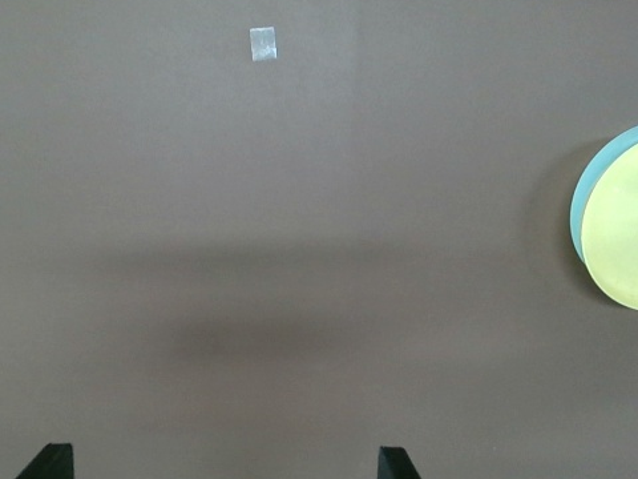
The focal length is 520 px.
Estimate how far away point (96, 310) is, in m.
0.57
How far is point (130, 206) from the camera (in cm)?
54.0
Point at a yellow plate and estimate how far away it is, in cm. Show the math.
Pixel: (632, 216)
Edge pixels: (630, 148), (630, 306)
Span in pixels = 306 − 148 = 158 px
Real span ≈ 16.8 cm
Depth = focal length × real span / span in pixels = 520 × 16.8 / 158 = 55.3 cm
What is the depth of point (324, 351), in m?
0.57
